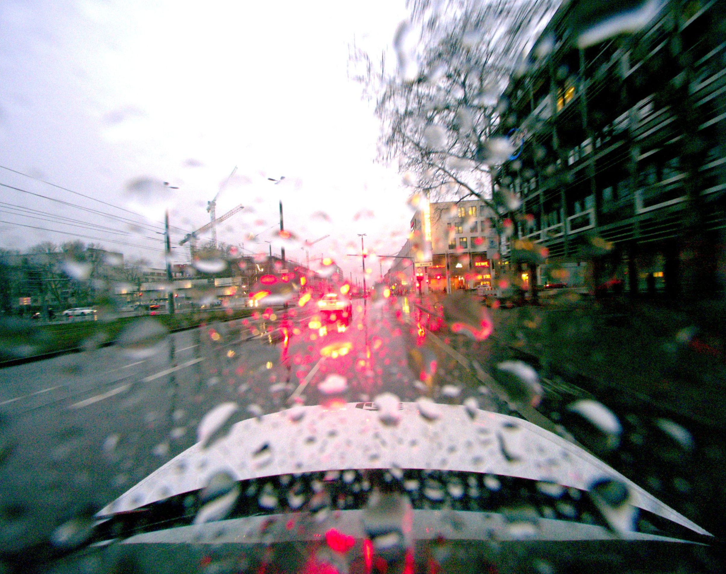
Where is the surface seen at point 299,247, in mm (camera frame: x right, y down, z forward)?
(-7240, -4400, 33472)

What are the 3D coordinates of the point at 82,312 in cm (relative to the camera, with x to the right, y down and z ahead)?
(-4880, 444, 5246)

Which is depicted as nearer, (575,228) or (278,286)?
(575,228)

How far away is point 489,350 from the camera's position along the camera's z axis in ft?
23.6

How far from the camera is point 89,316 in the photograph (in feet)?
172

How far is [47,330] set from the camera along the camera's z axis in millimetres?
18099

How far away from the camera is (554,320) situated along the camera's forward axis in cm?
1089

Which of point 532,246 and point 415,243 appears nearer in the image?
point 532,246

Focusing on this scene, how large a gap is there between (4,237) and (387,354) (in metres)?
11.3

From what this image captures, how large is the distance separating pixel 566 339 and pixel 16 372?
44.7ft

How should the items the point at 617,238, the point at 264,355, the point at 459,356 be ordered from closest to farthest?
the point at 459,356 < the point at 617,238 < the point at 264,355

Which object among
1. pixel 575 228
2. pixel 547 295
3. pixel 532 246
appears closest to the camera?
pixel 575 228

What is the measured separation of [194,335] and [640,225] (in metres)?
24.7

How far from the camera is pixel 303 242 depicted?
33502 millimetres

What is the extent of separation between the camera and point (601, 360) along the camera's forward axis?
5446 mm

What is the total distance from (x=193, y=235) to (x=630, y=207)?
81.9 ft

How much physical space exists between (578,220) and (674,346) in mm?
18764

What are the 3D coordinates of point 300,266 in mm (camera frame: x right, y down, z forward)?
(-7201, -2359, 33628)

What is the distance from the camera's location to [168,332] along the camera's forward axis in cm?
1294

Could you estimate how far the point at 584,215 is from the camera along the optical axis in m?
17.2

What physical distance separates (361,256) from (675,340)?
28.0 metres

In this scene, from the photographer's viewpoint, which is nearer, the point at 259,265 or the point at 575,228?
the point at 575,228

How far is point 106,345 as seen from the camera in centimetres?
992
